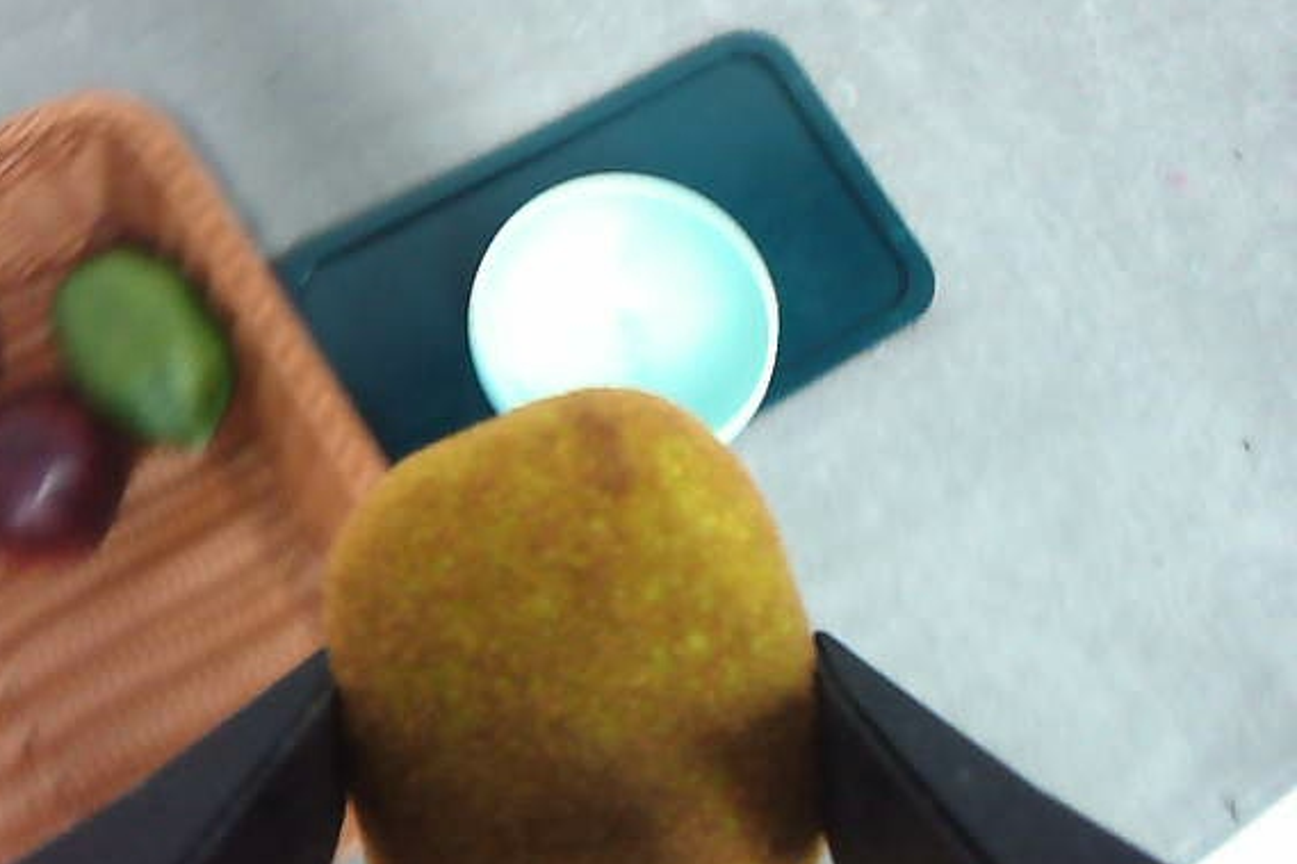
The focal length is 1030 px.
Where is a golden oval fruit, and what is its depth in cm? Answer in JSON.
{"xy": [582, 669], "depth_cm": 9.6}
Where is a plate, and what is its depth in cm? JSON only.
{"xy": [842, 213], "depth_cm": 48.7}
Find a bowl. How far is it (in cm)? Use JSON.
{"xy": [618, 304], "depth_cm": 45.4}
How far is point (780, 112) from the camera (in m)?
0.495
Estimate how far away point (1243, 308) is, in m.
0.501
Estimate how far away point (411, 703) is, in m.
0.099
